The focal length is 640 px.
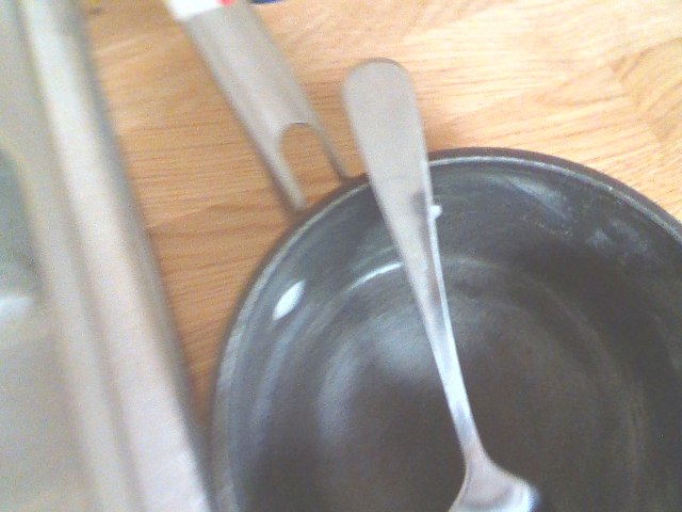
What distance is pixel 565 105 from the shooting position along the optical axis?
27.7cm

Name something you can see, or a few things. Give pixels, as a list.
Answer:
- spoon (422, 267)

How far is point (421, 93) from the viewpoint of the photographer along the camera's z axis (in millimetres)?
279

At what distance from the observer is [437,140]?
273mm

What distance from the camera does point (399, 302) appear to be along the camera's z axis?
0.841 feet

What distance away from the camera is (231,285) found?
0.266 meters

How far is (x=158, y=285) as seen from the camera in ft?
0.869

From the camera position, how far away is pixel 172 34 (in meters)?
0.303
